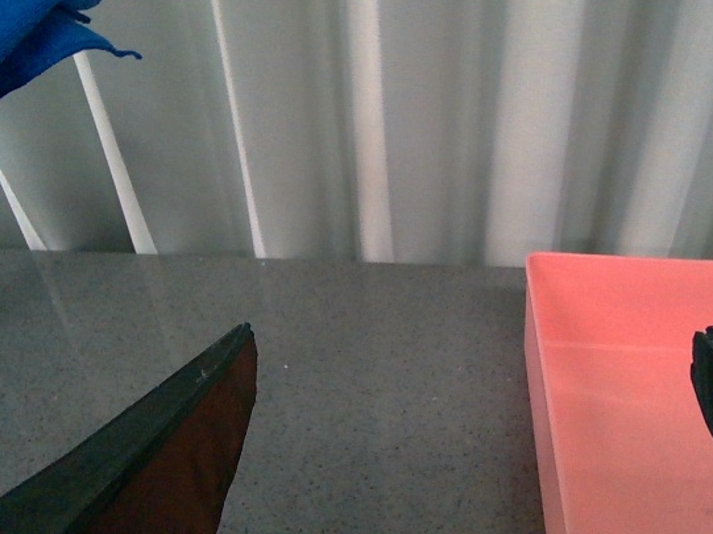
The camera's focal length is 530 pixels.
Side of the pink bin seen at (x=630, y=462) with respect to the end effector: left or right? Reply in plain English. The pink bin lies to the gripper's right.
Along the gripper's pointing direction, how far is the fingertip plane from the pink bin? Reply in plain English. Moving straight along its axis, the tool tip reaches the level of the pink bin after 19.2 cm.
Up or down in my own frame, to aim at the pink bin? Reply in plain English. Per the wrist feed, pointing the jaws at the pink bin needs a move down.
